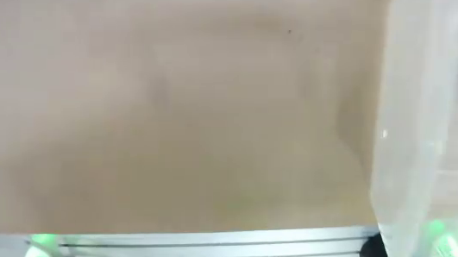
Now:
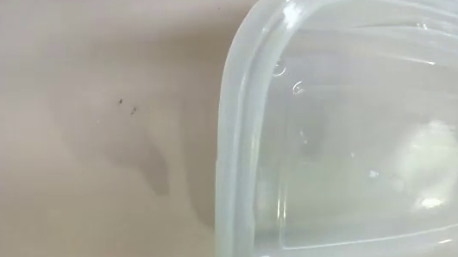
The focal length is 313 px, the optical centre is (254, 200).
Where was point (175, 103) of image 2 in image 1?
[335, 36]
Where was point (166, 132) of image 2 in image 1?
[325, 58]
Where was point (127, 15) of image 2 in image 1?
out of view
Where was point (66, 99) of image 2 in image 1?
[241, 23]
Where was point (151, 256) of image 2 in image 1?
[294, 171]
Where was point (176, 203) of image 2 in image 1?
[325, 120]
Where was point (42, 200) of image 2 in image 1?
[200, 113]
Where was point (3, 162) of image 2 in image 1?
[164, 76]
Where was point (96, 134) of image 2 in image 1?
[265, 55]
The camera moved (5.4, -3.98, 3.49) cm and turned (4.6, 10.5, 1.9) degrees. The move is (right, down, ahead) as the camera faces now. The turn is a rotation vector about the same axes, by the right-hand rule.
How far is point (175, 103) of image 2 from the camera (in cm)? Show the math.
Same point in image 1: (335, 36)
Lens distortion: too large to triangulate
Depth ≈ 15.0 cm
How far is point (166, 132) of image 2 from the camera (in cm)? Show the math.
Same point in image 1: (325, 58)
Lens distortion: too large to triangulate
Depth ≈ 15.7 cm
